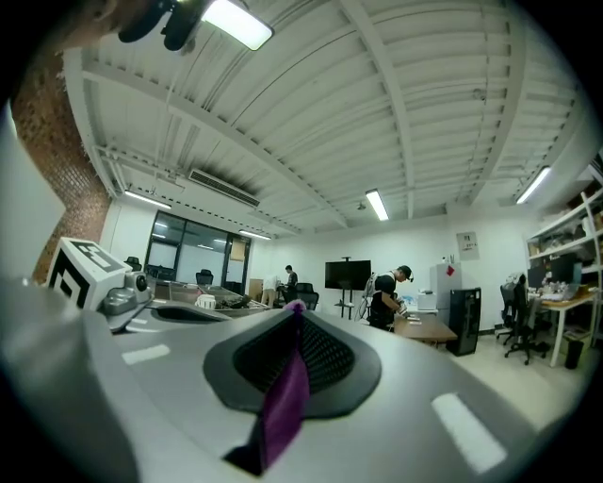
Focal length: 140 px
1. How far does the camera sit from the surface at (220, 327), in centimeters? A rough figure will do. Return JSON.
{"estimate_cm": 7}
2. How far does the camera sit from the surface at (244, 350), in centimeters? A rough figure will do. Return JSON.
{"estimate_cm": 6}
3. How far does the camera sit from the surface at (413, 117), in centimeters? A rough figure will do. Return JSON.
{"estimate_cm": 130}
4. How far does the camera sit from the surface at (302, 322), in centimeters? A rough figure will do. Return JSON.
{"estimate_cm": 10}
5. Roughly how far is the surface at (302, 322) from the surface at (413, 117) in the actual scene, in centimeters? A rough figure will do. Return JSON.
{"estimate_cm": 253}
